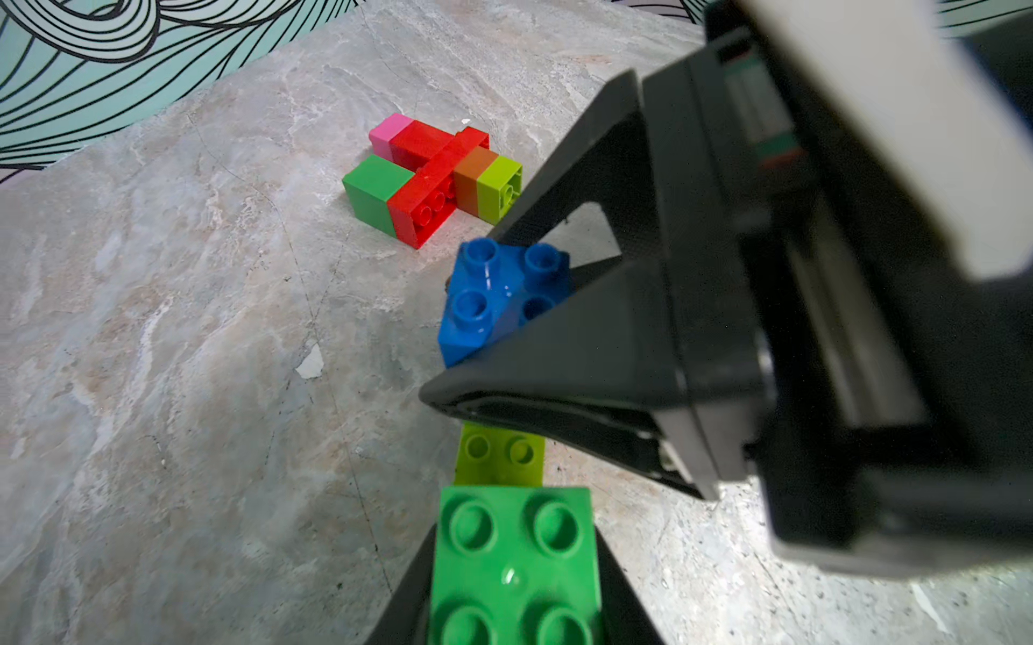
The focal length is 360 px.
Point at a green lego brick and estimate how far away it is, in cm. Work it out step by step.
Location: (514, 587)
Opposite edges: (434, 565), (598, 565)
Span in pixels = 598 - 434 = 164 px
True span ≈ 3.0 cm
Distance from the camera = focal length · true span / span in pixels = 360 · 3.0 / 164 = 6.6 cm
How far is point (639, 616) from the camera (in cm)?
6.2
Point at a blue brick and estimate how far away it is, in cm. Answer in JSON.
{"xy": [511, 283], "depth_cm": 9.7}
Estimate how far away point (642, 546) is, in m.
0.17
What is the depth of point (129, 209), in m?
0.27
